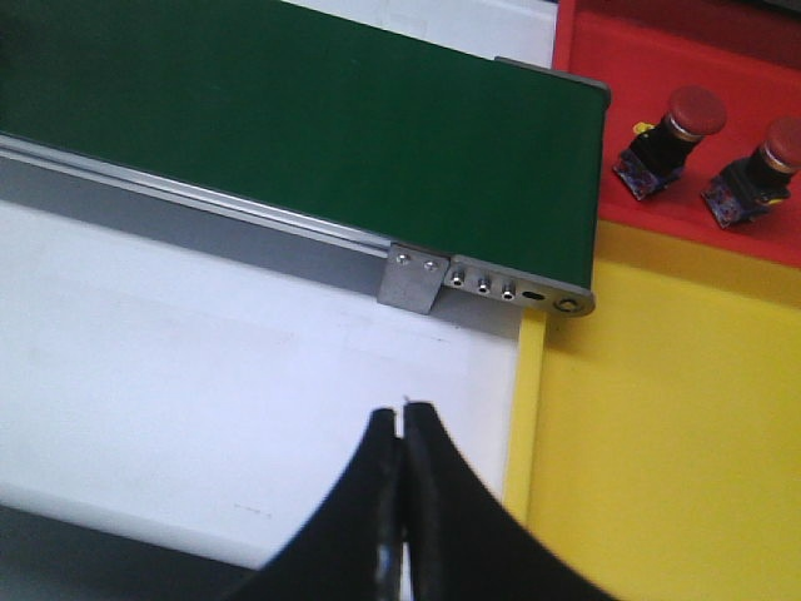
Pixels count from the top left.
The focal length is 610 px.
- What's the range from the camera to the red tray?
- Around 536 mm.
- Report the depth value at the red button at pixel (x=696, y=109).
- Roughly 388 mm.
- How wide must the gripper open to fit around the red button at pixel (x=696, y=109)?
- It measures about 37 mm.
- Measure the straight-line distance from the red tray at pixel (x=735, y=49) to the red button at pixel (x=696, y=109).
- Roughly 204 mm.
